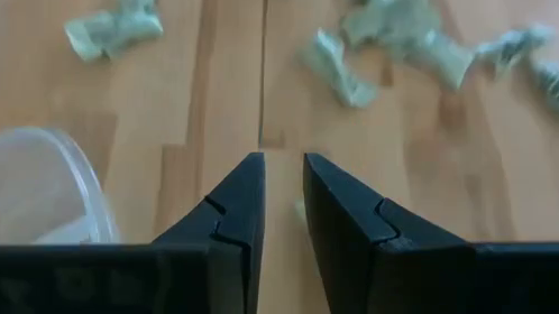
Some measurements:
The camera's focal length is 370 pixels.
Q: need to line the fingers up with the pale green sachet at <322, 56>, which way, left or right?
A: Right
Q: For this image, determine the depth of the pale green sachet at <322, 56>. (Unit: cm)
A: 23.3 cm
